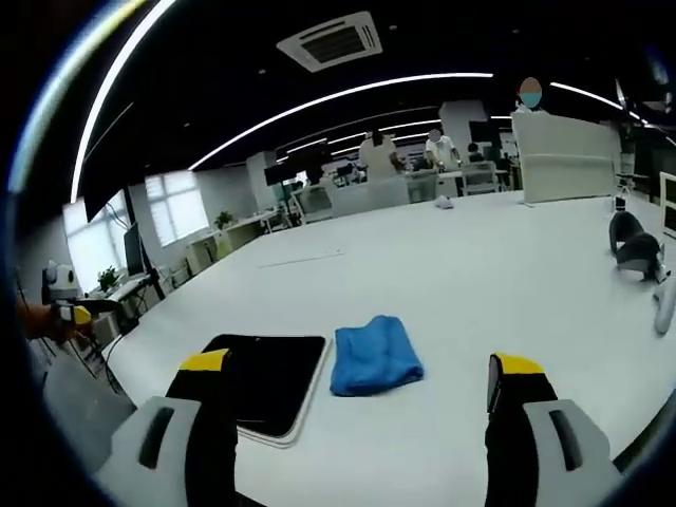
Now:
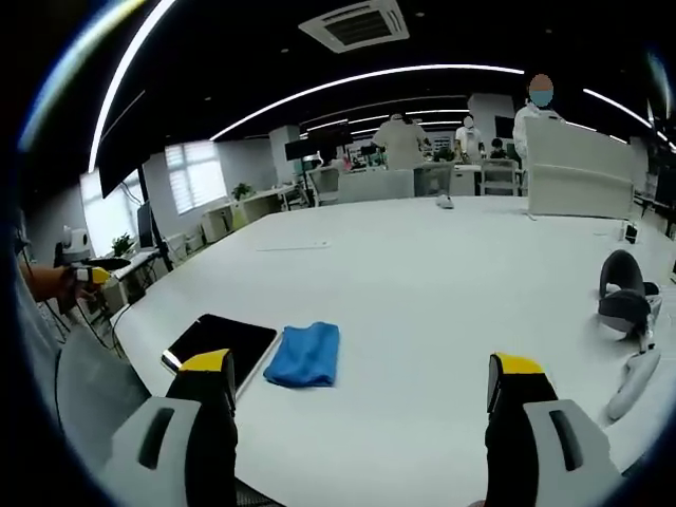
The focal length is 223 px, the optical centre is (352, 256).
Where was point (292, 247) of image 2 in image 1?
[302, 259]
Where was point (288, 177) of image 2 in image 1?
[269, 203]
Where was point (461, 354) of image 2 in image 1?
[526, 317]
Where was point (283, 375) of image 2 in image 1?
[362, 380]
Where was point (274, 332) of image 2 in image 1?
[321, 339]
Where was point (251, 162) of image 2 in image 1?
[230, 191]
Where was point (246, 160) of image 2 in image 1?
[225, 189]
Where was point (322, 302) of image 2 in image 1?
[364, 301]
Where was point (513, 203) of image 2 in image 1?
[507, 197]
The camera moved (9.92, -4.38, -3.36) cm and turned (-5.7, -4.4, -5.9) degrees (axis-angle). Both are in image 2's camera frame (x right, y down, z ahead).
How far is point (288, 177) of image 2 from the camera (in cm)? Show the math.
In image 1: (269, 203)
Lens distortion: small
Without the rotation = (269, 203) rotated by (5.7, 4.4, 5.9) degrees = (293, 173)
Shift in x = 293 - 288 = 5 px, too small to triangulate
Depth ≈ 584.2 cm
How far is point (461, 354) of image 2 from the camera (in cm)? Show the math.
In image 1: (526, 317)
Lens distortion: too large to triangulate
Depth ≈ 24.6 cm
